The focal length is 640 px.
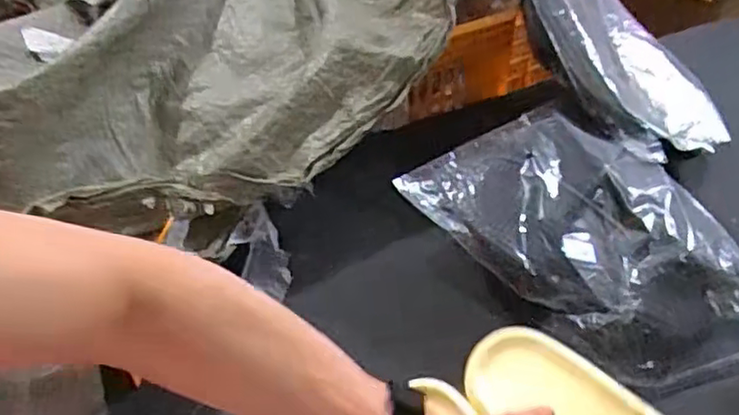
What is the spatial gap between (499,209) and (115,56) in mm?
410

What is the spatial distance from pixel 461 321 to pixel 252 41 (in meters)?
0.379

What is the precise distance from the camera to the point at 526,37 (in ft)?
2.573

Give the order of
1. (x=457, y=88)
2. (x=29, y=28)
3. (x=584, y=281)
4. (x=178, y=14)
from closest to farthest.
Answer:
(x=584, y=281), (x=29, y=28), (x=178, y=14), (x=457, y=88)

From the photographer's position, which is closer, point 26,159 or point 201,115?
point 26,159

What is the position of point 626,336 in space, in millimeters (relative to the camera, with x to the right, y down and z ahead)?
(230, 115, 558)

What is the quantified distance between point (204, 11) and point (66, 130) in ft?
0.703

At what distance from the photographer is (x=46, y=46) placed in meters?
0.632

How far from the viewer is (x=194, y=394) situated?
0.347m

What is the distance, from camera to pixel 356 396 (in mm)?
351

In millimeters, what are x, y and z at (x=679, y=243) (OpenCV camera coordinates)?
(285, 33, 576)

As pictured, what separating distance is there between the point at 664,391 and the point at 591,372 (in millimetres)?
135

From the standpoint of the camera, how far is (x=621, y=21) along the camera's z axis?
788 millimetres

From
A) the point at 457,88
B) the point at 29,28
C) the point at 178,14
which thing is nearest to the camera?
the point at 29,28

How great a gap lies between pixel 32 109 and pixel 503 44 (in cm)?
51.3

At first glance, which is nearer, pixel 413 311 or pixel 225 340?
pixel 225 340

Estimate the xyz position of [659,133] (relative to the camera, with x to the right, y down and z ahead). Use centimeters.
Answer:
(30.9, -7.8, 67.3)

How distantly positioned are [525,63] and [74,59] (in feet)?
1.705

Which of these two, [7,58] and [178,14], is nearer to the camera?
[7,58]

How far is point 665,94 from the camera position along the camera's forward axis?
0.739 metres

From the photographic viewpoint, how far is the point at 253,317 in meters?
0.338

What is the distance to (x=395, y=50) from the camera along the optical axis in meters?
0.682

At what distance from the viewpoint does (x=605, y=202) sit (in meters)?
0.611
